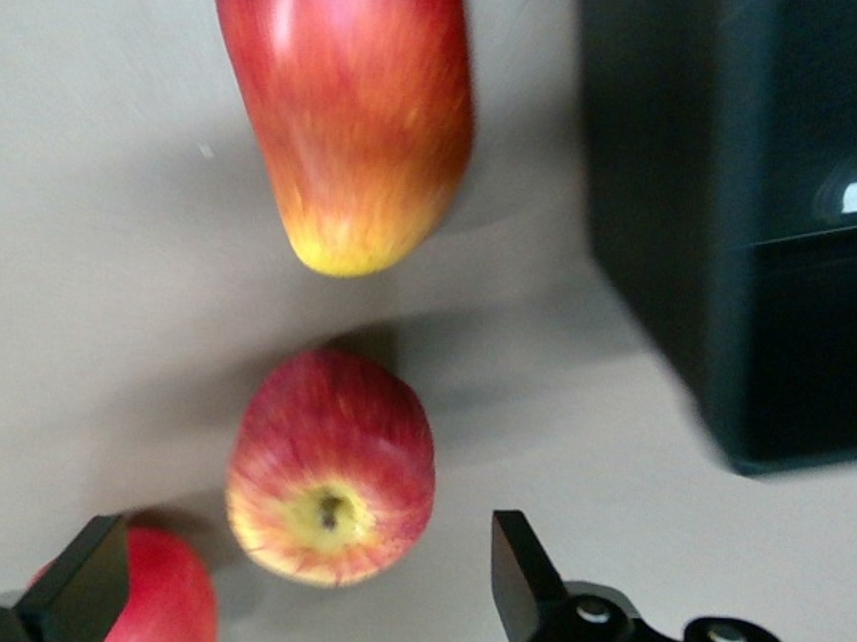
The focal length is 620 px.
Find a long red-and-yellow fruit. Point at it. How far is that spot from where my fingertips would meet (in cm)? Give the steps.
Where the fingertips would meet: at (313, 527), depth ≈ 16.4 cm
Long red-and-yellow fruit: at (348, 80), depth ≈ 13.9 cm
Ahead = object depth - fingertip depth = 13.9 - 16.4 = -2.5 cm
Right of the fingertips ≈ 0.9 cm
Down from the fingertips ≈ -11.0 cm
Distance = √(ahead² + right² + down²) = √((-2.5)² + 0.9² + (-11.0)²) = 11.3 cm
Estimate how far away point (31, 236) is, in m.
0.210
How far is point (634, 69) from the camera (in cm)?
15.0
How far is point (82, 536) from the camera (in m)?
0.137
